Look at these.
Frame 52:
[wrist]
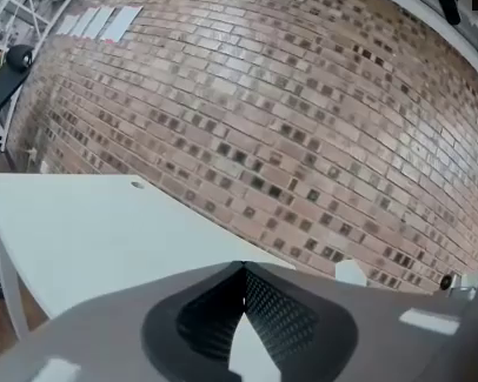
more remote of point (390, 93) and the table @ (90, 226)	point (390, 93)
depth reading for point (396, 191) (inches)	25
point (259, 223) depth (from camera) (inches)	28
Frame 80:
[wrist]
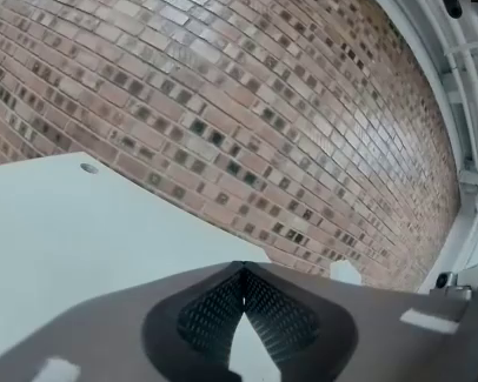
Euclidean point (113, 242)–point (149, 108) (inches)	18
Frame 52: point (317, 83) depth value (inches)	25
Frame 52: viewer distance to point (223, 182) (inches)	28
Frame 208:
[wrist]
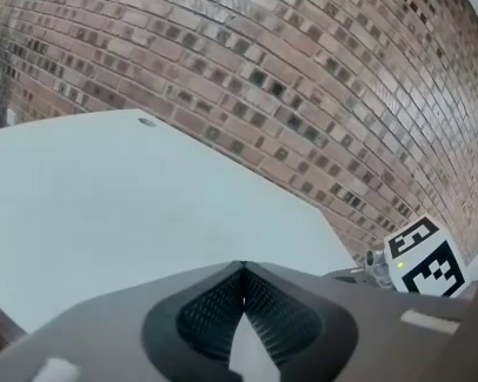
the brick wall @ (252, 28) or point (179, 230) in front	point (179, 230)
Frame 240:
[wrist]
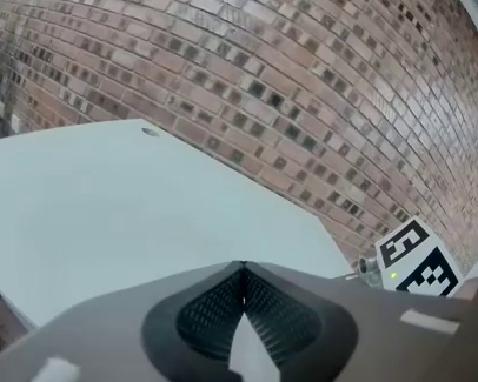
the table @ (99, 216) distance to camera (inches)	7
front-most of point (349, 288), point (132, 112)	point (349, 288)
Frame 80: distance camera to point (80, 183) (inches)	14
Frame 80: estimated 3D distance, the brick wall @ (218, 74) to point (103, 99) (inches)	17
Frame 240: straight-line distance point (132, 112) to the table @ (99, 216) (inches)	22
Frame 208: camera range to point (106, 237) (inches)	6
